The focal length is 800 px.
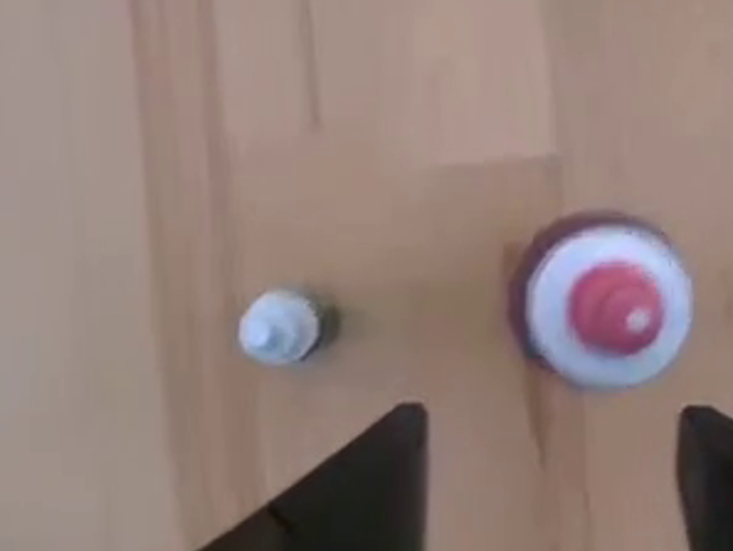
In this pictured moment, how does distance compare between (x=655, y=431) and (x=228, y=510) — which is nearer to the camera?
(x=655, y=431)

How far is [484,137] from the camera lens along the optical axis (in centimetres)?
22.5

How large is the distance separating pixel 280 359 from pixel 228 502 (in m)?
0.06

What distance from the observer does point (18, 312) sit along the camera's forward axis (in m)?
0.25

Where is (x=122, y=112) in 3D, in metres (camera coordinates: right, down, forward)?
(-0.068, -0.046, 0.245)

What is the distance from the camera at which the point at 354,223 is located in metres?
0.23

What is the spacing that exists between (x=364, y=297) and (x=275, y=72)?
68mm

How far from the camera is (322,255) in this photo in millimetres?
235

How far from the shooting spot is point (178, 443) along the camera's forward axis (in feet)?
0.80

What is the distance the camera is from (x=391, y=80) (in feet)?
0.75

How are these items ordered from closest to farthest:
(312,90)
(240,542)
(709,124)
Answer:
(240,542) → (709,124) → (312,90)

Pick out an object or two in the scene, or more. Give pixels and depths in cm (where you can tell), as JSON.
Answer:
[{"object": "tiny white-capped vial", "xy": [277, 327], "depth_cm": 19.8}, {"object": "pink-capped bottle", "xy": [600, 305]}]

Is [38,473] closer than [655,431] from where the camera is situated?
No

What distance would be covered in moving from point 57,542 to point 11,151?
115 mm

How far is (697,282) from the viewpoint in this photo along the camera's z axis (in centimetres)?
21.5

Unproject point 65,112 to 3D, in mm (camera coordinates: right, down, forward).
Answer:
(-84, -46, 248)

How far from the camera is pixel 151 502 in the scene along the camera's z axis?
24.7cm

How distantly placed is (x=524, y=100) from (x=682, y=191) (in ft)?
0.17
